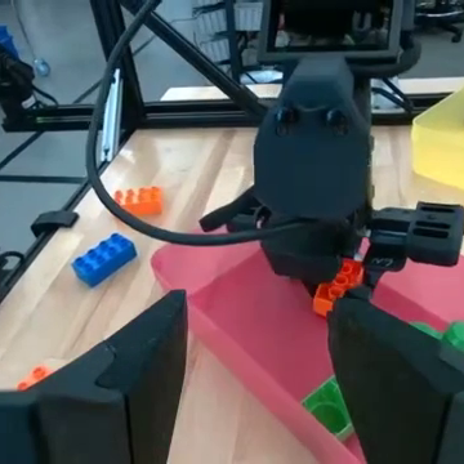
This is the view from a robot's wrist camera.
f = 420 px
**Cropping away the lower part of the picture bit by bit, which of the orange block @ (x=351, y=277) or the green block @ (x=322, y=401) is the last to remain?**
The orange block

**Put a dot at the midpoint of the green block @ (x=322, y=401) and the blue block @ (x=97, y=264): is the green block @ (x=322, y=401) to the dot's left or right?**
Right

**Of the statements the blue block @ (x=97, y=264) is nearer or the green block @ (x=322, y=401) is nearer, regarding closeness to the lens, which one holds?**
The green block is nearer

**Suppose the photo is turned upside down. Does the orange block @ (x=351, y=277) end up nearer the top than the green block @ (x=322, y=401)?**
No

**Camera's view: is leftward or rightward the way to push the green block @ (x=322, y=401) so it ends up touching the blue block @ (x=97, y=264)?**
Leftward

